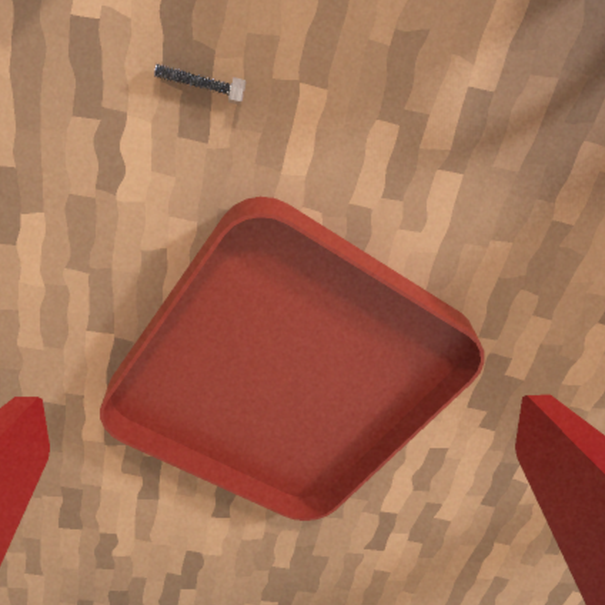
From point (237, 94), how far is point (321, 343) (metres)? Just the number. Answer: 0.14
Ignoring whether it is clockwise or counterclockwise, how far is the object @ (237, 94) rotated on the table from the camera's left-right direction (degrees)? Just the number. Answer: 16
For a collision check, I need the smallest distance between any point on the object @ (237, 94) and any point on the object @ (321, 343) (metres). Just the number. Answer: 0.04
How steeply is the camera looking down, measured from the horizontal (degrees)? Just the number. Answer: 58
